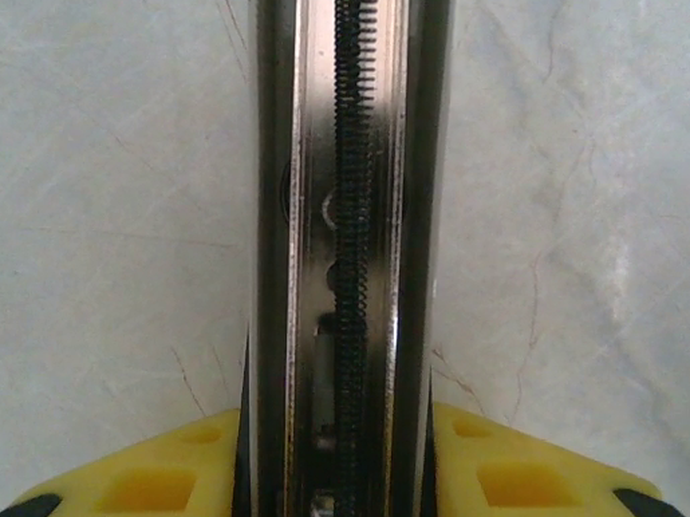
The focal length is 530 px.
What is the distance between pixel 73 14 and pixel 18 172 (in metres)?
0.027

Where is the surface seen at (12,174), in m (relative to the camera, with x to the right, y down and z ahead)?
(-0.055, -0.014, 0.084)

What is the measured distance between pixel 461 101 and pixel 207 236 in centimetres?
4.7

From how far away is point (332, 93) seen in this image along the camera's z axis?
0.059 m

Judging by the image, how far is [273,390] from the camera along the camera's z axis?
66 mm

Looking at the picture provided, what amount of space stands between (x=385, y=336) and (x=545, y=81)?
0.168 ft

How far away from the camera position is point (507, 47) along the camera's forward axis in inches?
3.25

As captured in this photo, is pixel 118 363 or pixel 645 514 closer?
pixel 645 514

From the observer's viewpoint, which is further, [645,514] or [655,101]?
[655,101]

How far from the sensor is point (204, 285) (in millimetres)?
90

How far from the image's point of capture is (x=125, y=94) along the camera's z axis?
82 mm

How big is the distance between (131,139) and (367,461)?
0.061 metres

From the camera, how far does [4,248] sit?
0.087 metres

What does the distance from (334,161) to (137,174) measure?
0.136ft

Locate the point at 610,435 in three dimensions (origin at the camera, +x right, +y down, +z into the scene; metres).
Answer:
(0.049, 0.033, 0.099)

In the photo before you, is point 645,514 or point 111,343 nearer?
point 645,514

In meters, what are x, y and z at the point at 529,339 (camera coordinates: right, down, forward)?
(0.033, 0.014, 0.094)

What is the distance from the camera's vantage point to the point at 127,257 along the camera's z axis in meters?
0.088

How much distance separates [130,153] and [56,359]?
0.039 meters

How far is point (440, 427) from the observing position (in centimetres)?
8.2

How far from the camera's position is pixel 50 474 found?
0.317ft
